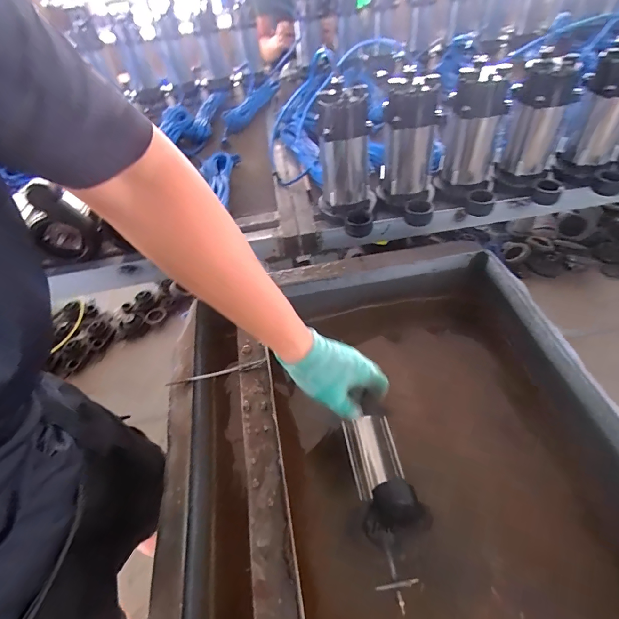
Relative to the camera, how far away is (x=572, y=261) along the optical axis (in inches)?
62.89

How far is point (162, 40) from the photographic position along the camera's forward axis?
1280 millimetres

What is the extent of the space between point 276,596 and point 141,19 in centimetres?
157.3

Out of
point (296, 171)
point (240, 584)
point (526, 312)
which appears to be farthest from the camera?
point (296, 171)

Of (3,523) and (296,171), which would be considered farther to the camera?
(296,171)

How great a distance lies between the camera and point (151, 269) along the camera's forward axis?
0.76m

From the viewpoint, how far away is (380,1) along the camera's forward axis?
3.915 feet

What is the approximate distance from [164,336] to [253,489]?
134.8 cm

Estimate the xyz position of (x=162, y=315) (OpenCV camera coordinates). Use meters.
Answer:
(-0.659, 0.027, 1.692)

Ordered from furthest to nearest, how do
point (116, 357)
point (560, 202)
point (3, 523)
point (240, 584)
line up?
point (116, 357) > point (560, 202) > point (240, 584) > point (3, 523)

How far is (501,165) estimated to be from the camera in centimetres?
78.3

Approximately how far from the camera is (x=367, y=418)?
63.3 centimetres

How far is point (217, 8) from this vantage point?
4.301 ft

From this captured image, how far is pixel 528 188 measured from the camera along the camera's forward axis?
74.6 cm

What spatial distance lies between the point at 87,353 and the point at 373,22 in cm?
167.0

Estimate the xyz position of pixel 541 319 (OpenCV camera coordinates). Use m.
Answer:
(0.363, 0.016, 0.582)

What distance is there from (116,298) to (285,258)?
55.13 inches

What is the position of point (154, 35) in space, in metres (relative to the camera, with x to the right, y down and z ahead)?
(-0.523, -0.924, 1.262)

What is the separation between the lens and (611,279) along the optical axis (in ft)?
5.04

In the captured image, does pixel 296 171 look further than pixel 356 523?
Yes

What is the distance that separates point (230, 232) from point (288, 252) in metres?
0.40

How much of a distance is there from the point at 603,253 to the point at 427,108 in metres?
1.40

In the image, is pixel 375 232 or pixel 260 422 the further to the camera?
pixel 375 232
